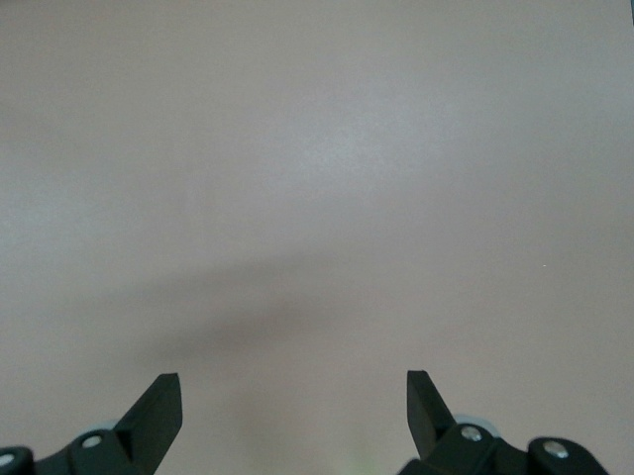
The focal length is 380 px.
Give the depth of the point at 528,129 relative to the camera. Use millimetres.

about 636 millimetres

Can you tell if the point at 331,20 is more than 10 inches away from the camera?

yes

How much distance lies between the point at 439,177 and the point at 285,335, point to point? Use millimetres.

about 377 millimetres

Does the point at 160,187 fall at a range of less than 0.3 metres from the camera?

no

